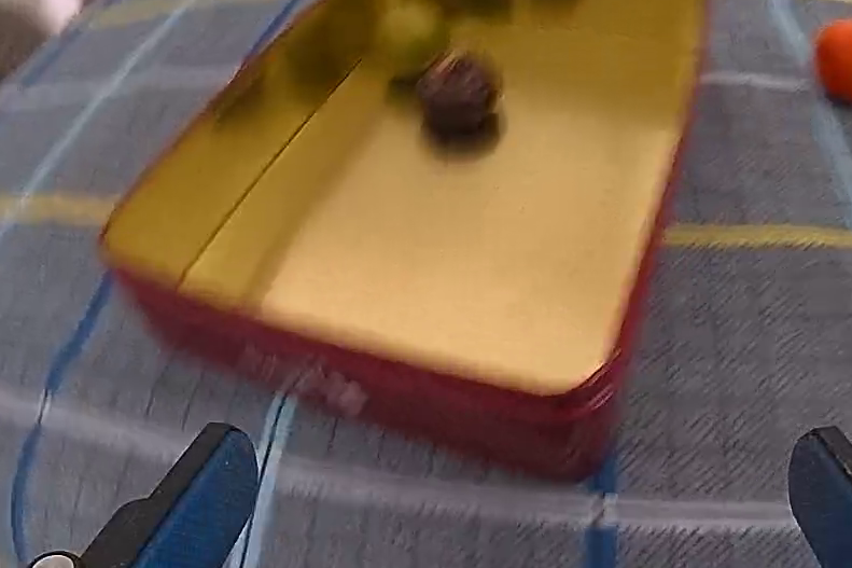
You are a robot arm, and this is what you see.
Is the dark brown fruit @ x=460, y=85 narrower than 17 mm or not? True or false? false
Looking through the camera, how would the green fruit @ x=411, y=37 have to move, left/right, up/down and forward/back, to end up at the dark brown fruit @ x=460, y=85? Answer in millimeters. 26 mm to the right / 31 mm down / 24 mm back
